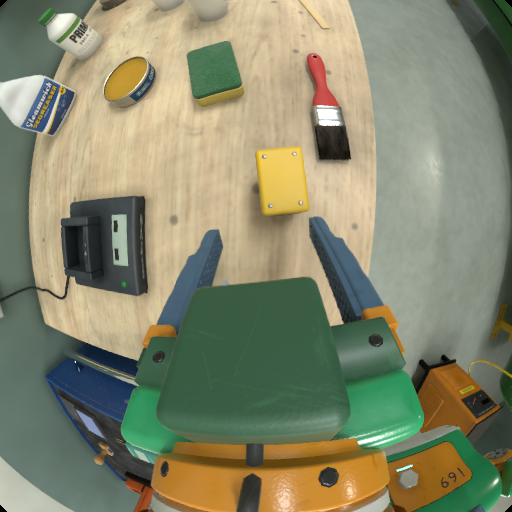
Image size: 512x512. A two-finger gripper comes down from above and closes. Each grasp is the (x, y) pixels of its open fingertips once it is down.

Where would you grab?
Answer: [[248, 189], [312, 182]]

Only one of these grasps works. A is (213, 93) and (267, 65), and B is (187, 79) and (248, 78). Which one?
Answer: B

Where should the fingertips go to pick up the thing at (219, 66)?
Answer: [[187, 85], [246, 68]]

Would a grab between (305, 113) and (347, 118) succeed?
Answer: Yes

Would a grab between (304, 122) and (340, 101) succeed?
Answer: Yes

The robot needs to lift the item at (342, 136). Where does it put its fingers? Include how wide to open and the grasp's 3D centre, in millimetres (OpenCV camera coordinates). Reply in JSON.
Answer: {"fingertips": [[302, 101], [343, 102]], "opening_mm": 58, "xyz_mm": [91, -207, 227]}

